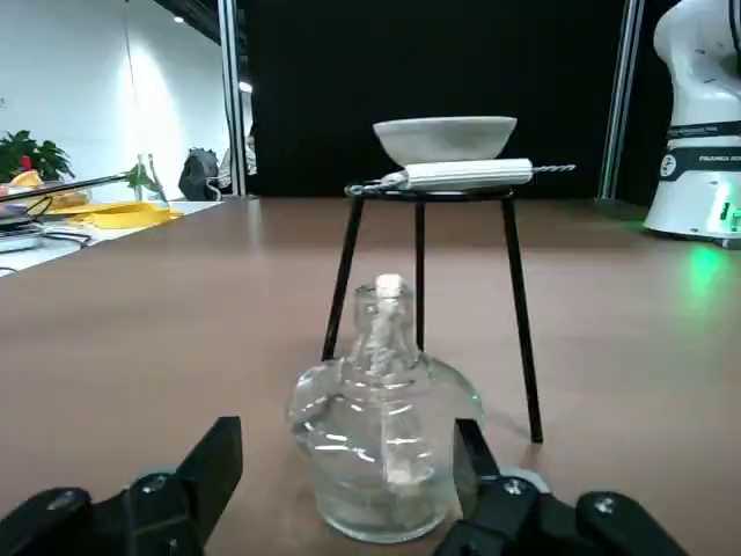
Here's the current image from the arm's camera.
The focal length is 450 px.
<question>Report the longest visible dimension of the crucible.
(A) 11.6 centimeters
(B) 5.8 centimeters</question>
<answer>(B) 5.8 centimeters</answer>
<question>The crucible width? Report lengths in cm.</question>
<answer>1.8 centimeters</answer>
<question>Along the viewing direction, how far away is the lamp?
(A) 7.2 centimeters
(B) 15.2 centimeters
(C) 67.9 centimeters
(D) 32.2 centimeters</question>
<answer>(B) 15.2 centimeters</answer>
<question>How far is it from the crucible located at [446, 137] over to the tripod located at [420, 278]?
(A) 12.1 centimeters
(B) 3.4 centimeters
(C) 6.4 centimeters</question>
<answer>(A) 12.1 centimeters</answer>
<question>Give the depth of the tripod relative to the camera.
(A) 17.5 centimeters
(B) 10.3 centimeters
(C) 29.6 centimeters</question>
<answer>(C) 29.6 centimeters</answer>
